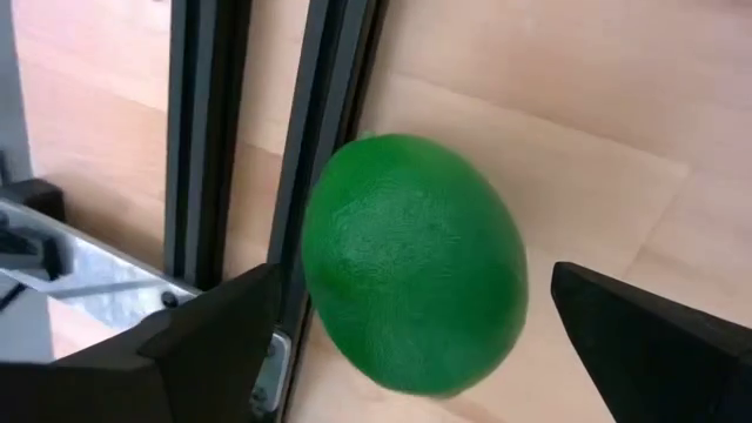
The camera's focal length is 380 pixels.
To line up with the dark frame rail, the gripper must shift left.
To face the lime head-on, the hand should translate 0.002m to the left and 0.008m up.
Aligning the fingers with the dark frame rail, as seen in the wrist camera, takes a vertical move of 0.034m up.
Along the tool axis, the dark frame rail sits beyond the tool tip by 0.042m.
